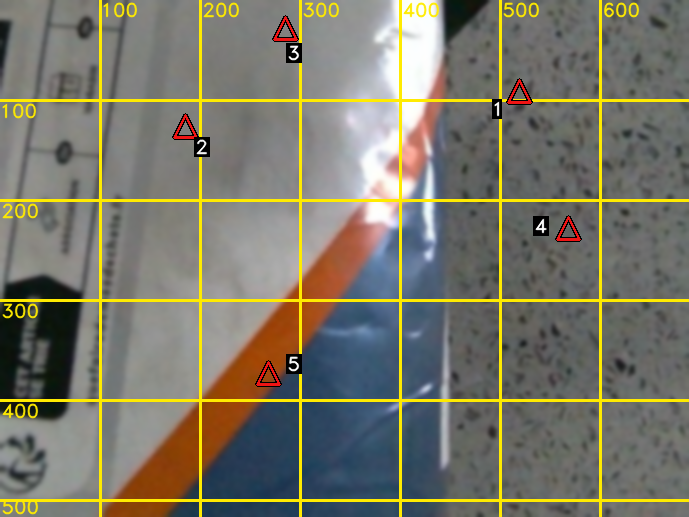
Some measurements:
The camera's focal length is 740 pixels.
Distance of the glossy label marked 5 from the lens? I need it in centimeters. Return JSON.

{"estimate_cm": 6.2}

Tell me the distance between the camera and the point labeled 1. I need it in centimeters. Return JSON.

{"estimate_cm": 14.8}

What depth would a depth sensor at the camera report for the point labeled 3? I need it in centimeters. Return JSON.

{"estimate_cm": 6.3}

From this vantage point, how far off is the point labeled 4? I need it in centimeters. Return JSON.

{"estimate_cm": 15.1}

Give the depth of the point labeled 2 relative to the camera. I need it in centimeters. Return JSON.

{"estimate_cm": 6.0}

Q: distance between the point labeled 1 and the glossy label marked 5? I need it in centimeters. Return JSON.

{"estimate_cm": 10.5}

